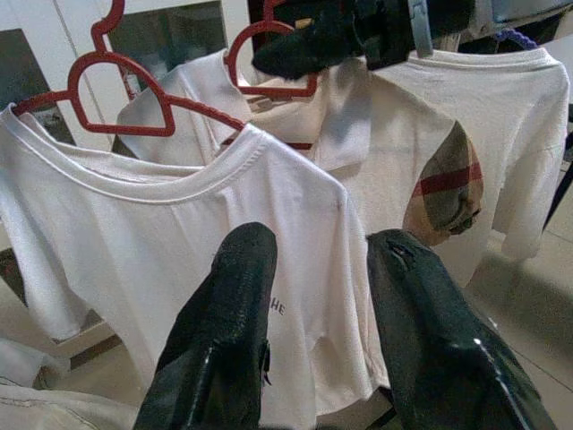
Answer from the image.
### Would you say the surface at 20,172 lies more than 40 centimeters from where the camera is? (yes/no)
No

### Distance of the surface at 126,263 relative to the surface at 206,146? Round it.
14 centimeters

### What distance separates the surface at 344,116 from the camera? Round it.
29 centimeters

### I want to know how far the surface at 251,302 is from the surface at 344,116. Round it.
25 centimeters

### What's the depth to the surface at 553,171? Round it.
42 centimeters

